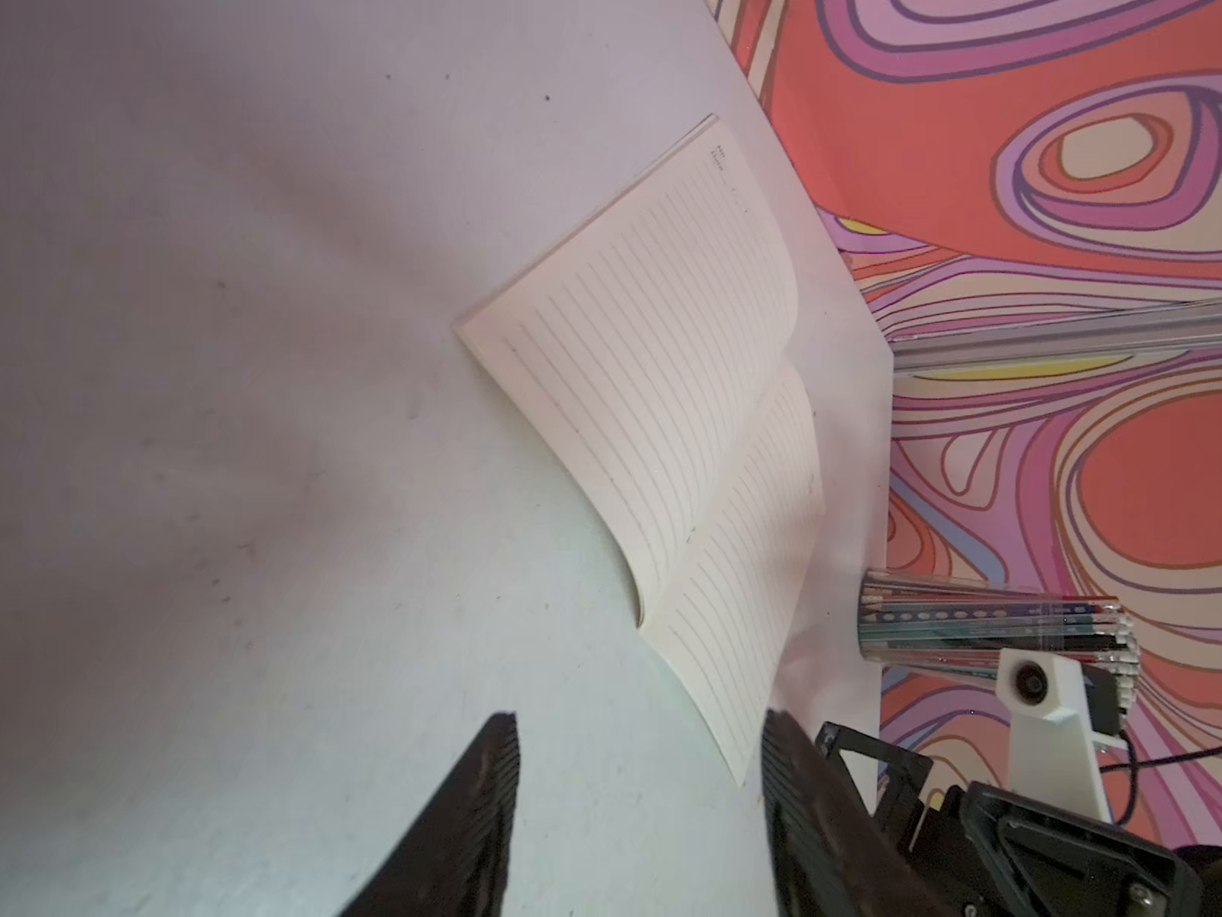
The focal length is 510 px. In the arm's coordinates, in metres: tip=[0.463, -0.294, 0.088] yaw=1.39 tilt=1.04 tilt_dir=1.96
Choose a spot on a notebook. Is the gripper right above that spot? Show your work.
Notebook: at (662, 380)
Spot straight below the gripper: (422, 661)
Error right in the picture ≈ 0.109 m
Error up in the picture ≈ 0.081 m
Picture right, in the arm's axes = (cos(yaw), sin(yaw)) = (cos(1.39), sin(1.39)) = (0.180, 0.984)
Picture up, in the arm's axes = (-sin(yaw), cos(yaw)) = (-0.984, 0.180)
Move = error right × picture right + error up × picture up = 0.109 × (0.180, 0.984) + 0.081 × (-0.984, 0.180) = (-0.060, 0.122) m
Goal = tip + move = (0.463, -0.294) + (-0.060, 0.122) = (0.403, -0.172) m
Length of the move = √((-0.060)² + 0.122²) = 0.136 m
Lined up (within 0.02 m)? 0.136 ≥ 0.02, so no
